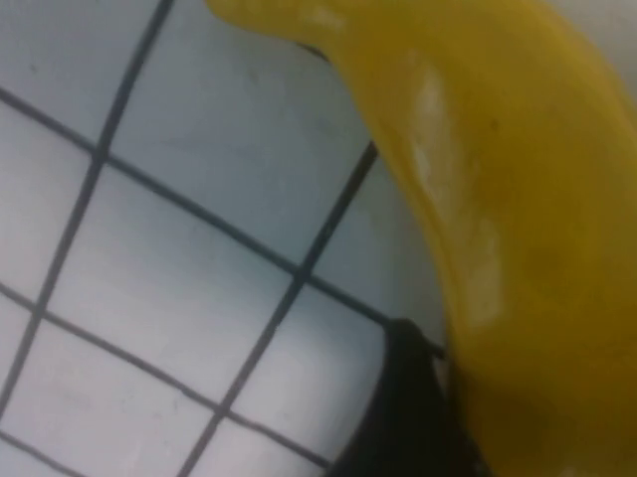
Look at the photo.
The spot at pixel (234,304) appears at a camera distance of 5.9 inches.
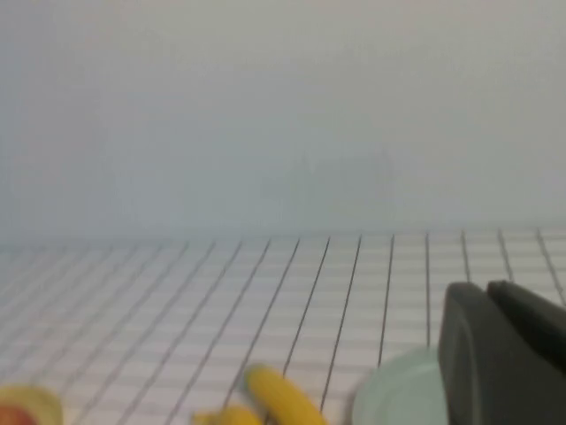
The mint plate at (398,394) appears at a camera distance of 22.0 inches.
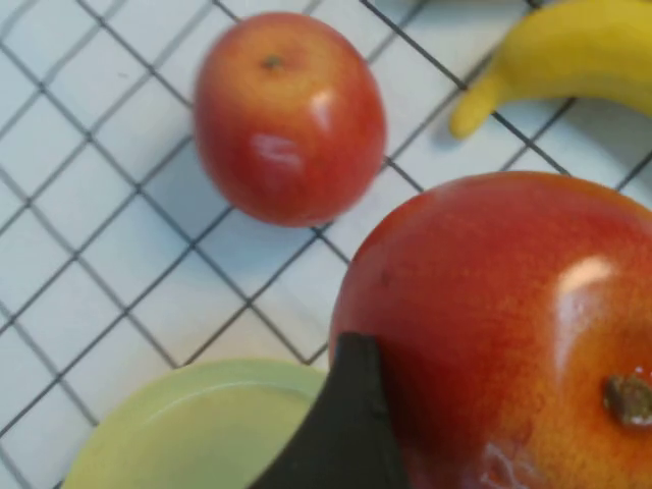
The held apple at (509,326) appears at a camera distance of 3.4 inches.
